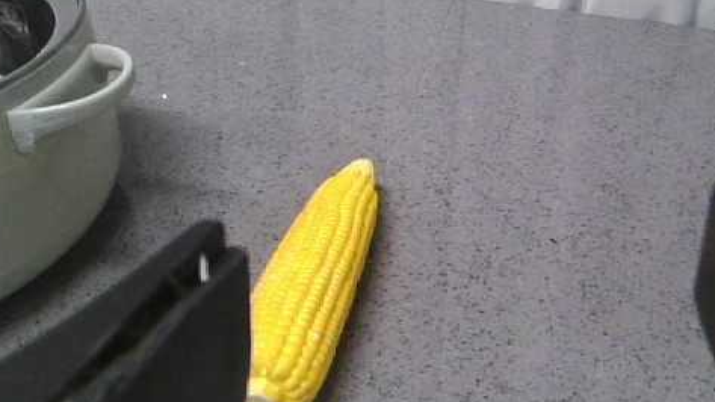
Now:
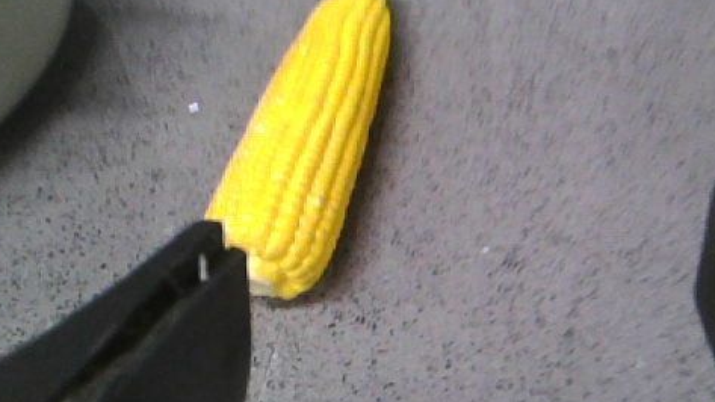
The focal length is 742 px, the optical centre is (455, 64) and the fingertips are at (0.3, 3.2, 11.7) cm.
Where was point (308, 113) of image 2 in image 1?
[313, 265]
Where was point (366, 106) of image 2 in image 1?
[356, 266]
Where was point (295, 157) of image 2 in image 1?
[301, 299]
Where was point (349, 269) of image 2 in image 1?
out of view
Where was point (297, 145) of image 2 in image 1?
[303, 290]
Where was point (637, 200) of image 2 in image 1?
[569, 360]
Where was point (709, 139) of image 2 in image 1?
[629, 314]
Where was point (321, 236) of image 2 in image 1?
[316, 365]
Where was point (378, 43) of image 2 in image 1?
[368, 216]
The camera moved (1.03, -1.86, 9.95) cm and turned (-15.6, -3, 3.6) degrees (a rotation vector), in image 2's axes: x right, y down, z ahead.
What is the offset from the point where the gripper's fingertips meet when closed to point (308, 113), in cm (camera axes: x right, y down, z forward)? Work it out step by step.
Match in image 1: (313, 265)
Lens distortion: small
Corrected for the turn = (313, 265) rotated by (15.6, 3, -3.6) degrees = (364, 64)
Disparity in x = 364 - 308 = 56 px
Pixels from centre = 364 - 455 = -91 px
Depth = (focal length · move right - pixels from centre · move ahead) / disparity = (742 · 1.03 - (-91) · 9.95) / 56 = (764.26 - (-905.45)) / 56 = 1669.71 / 56 = 29.8 cm
Right of the camera = (x - centre x) · depth / focal length = (308 - 455) · 29.8 / 742 = -5.9 cm
Down from the camera = (y - centre y) · depth / focal length = (113 - 64) · 29.8 / 742 = 2.0 cm
Offset = (right, down, depth) - fingertips = (-5.9, 2.0, 29.8) - (0.3, 3.2, 11.7) = (-6.2, -1.2, 18.1) cm
Is that point where the fingertips would close? no
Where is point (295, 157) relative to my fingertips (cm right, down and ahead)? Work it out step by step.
Match in image 1: (301, 299)
Lens distortion: small
Corrected for the turn = (301, 299) rotated by (15.6, 3, -3.6) degrees = (356, 96)
Disparity in x = 356 - 295 = 61 px
Pixels from centre = 356 - 455 = -99 px
Depth = (focal length · move right - pixels from centre · move ahead) / disparity = (742 · 1.03 - (-99) · 9.95) / 61 = (764.26 - (-985.05)) / 61 = 1749.31 / 61 = 28.7 cm
Right of the camera = (x - centre x) · depth / focal length = (295 - 455) · 28.7 / 742 = -6.2 cm
Down from the camera = (y - centre y) · depth / focal length = (157 - 64) · 28.7 / 742 = 3.6 cm
Offset = (right, down, depth) - fingertips = (-6.2, 3.6, 28.7) - (0.3, 3.2, 11.7) = (-6.5, 0.4, 17.0) cm
Is that point where the fingertips would close? no
